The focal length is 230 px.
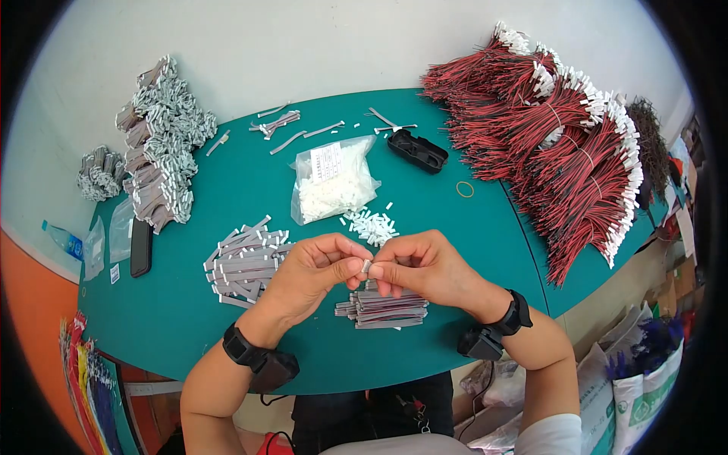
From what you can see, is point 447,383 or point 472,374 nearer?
point 447,383

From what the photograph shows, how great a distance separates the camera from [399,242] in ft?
0.736

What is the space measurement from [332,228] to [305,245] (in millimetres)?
112

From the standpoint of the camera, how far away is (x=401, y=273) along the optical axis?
215mm

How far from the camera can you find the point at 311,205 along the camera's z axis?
34.2 centimetres

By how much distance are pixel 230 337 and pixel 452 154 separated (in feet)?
1.495

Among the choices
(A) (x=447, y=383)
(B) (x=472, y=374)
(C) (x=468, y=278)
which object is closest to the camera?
(C) (x=468, y=278)

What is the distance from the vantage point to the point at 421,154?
384 mm

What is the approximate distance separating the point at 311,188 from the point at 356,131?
0.599 feet

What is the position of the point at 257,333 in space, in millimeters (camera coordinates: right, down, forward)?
(-102, 117, 208)

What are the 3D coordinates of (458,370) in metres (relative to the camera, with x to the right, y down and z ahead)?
(0.489, 0.714, 0.865)

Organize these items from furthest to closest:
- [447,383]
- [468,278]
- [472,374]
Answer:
[472,374] > [447,383] > [468,278]

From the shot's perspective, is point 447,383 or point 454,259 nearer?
point 454,259

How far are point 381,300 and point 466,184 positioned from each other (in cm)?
25.1

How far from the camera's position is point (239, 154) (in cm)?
44.0

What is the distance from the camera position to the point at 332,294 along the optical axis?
0.301 m

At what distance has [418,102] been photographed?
0.485 meters

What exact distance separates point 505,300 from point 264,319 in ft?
0.846

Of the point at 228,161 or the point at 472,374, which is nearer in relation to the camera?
the point at 228,161

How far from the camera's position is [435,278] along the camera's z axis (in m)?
0.205

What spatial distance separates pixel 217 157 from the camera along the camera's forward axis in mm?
445

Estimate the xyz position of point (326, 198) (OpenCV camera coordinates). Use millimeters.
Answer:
(-43, -33, 336)

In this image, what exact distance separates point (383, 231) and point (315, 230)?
0.330 feet
